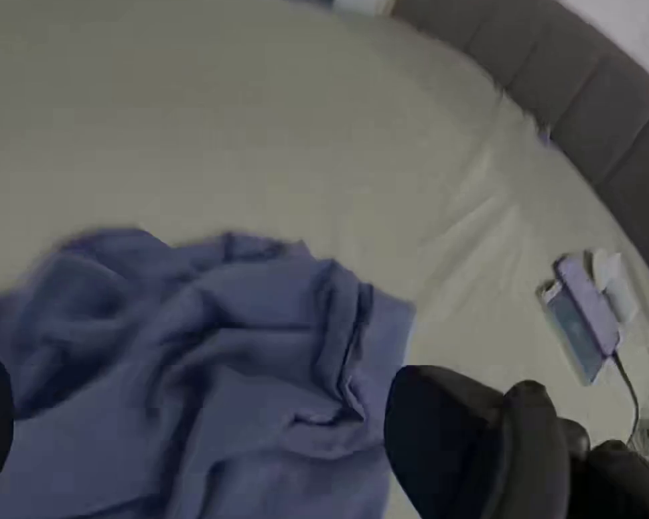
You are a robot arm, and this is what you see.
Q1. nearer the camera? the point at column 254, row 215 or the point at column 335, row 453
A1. point at column 335, row 453

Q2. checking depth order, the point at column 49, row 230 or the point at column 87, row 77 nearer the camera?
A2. point at column 49, row 230

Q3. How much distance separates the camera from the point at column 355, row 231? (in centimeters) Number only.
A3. 37

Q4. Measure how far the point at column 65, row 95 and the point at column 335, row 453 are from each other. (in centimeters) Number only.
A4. 41

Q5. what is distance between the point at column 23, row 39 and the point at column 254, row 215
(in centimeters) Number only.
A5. 41

